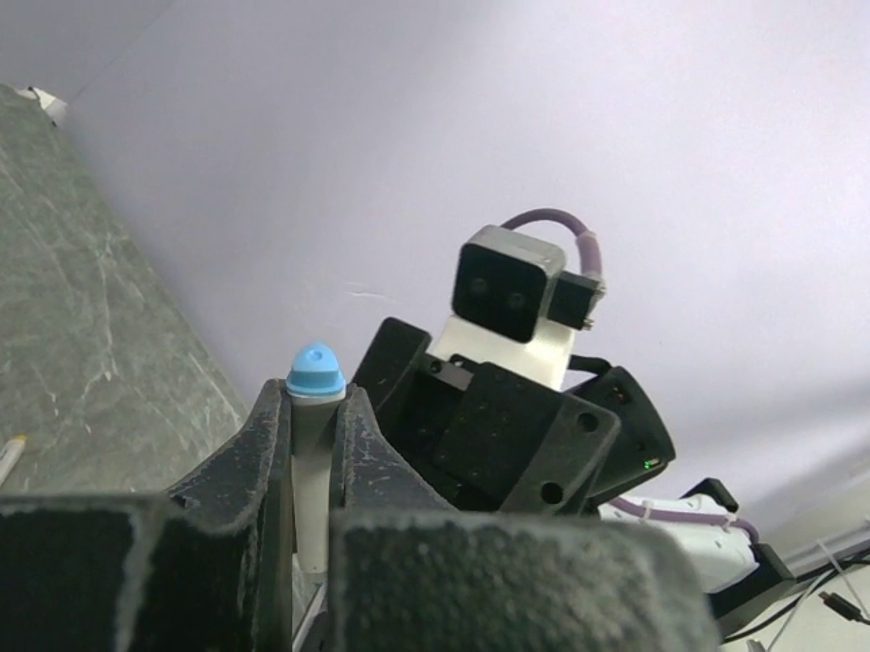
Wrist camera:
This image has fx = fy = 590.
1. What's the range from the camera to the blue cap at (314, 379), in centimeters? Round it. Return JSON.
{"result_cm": 13}
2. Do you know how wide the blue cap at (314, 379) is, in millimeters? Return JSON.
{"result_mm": 11}
